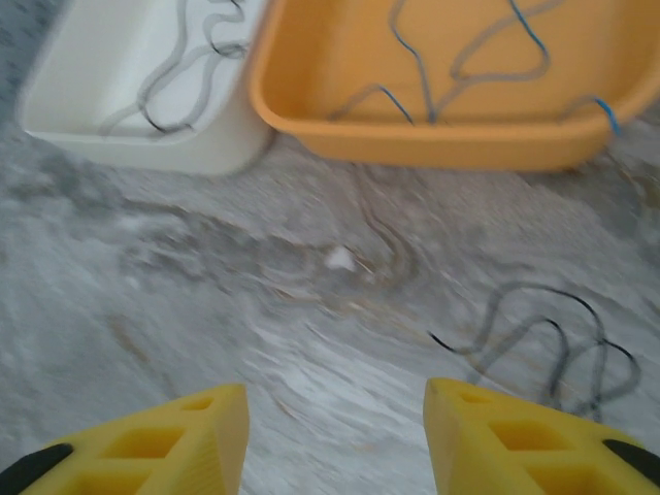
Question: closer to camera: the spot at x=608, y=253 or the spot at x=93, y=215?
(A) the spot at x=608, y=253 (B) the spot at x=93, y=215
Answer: A

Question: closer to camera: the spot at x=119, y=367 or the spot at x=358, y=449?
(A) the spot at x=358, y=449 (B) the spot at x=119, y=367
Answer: A

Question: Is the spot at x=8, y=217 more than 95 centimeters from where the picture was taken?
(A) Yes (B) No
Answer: B

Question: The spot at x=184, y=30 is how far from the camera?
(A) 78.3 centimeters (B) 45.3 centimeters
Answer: B

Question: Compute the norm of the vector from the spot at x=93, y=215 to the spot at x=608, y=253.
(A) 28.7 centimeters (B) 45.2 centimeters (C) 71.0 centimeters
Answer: B

